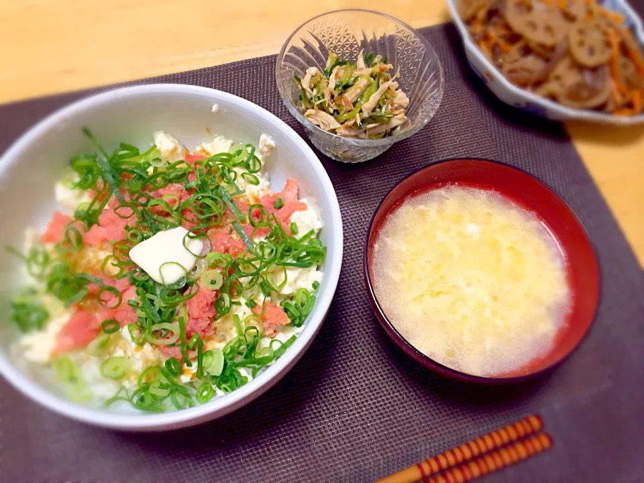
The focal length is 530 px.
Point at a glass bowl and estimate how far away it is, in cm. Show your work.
Position in the image: (349, 47)
Edges: (280, 52), (441, 91)
Size in the image = sqrt((441 - 280)^2 + (91 - 52)^2) = 166 px
Actual size ≈ 9.4 cm
Depth = focal length * actual size / size in the image = 530 * 9.4 / 166 = 30.0 cm
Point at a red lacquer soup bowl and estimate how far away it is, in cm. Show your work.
Position in the image: (535, 205)
Edges: (410, 175), (589, 326)
Size in the image = sqrt((589 - 410)^2 + (326 - 175)^2) = 234 px
Actual size ≈ 11.6 cm
Depth = focal length * actual size / size in the image = 530 * 11.6 / 234 = 26.3 cm
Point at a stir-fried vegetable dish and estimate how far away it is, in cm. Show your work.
Position in the image: (354, 96)
Edges: (298, 84), (406, 106)
Size in the image = sqrt((406 - 298)^2 + (106 - 84)^2) = 110 px
Actual size ≈ 5.9 cm
Depth = focal length * actual size / size in the image = 530 * 5.9 / 110 = 28.4 cm
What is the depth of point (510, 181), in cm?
27.4
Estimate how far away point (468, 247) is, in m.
0.267
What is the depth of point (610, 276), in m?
0.257
